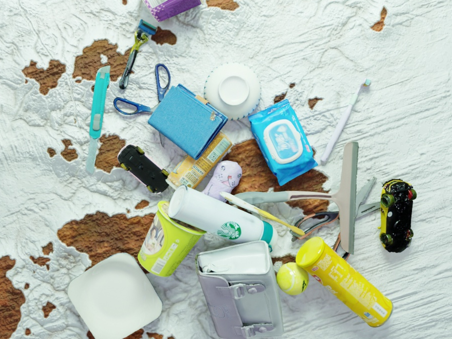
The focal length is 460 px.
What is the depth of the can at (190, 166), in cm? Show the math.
Opposite edges: (225, 134), (173, 188)
Real size across the line of sight ≈ 14.9 cm
Apparent size = sqrt((225 - 173)^2 + (188 - 134)^2) = 75 px
Distance from the camera = focal length * real size / apparent size = 460 * 14.9 / 75 = 91.4 cm
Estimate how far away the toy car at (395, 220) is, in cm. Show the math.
Opposite edges: (399, 179), (393, 252)
Real size across the line of sight ≈ 14.9 cm
Apparent size = sqrt((399 - 393)^2 + (252 - 179)^2) = 73 px
Distance from the camera = focal length * real size / apparent size = 460 * 14.9 / 73 = 93.9 cm
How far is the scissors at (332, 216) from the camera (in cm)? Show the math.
Opposite edges: (292, 233), (373, 187)
Real size across the line of sight ≈ 19.3 cm
Apparent size = sqrt((373 - 292)^2 + (233 - 187)^2) = 93 px
Distance from the camera = focal length * real size / apparent size = 460 * 19.3 / 93 = 95.5 cm
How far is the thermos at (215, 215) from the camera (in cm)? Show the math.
Opposite edges: (170, 198), (276, 241)
Real size across the line of sight ≈ 22.3 cm
Apparent size = sqrt((276 - 170)^2 + (241 - 198)^2) = 114 px
Distance from the camera = focal length * real size / apparent size = 460 * 22.3 / 114 = 90.0 cm
